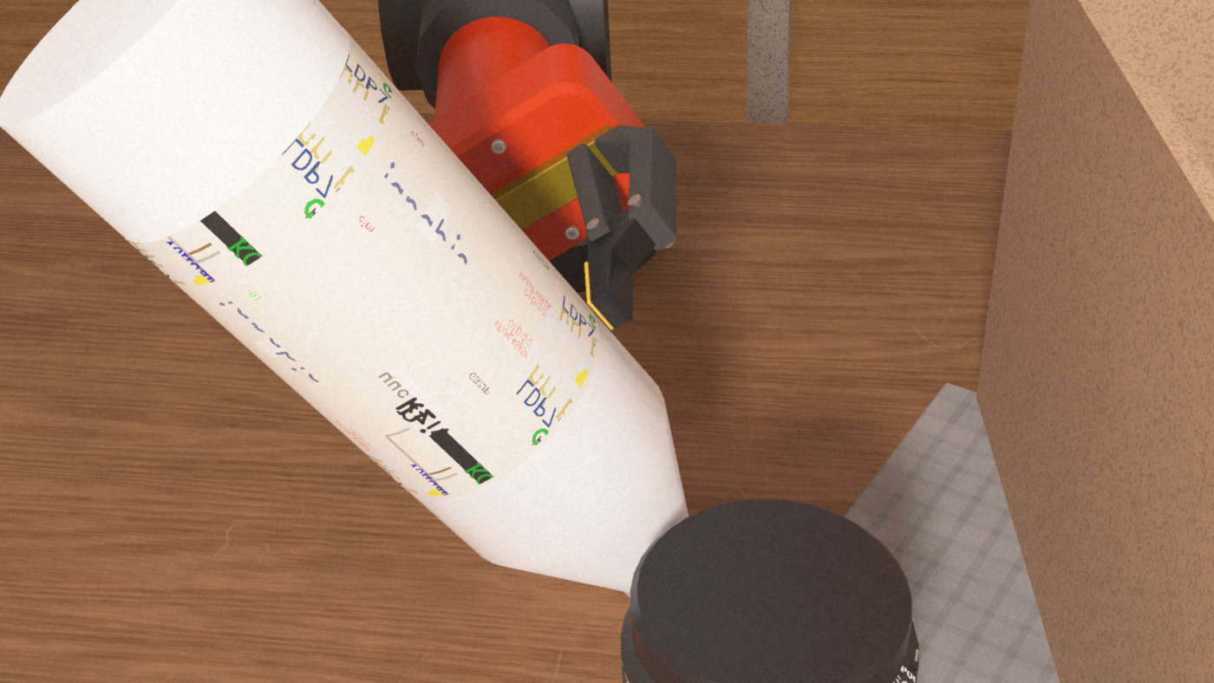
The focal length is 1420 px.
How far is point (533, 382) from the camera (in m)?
0.381
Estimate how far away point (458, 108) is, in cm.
49.4
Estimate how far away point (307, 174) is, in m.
0.332
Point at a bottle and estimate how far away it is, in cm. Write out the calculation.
Position in the image: (359, 269)
Edge pixels: (282, 378), (468, 170)
Size in the image = √((468 - 282)² + (378 - 170)²) = 279 px
Real size ≈ 7.3 cm
Distance from the camera = focal length × real size / size in the image = 1420 × 7.3 / 279 = 37.2 cm
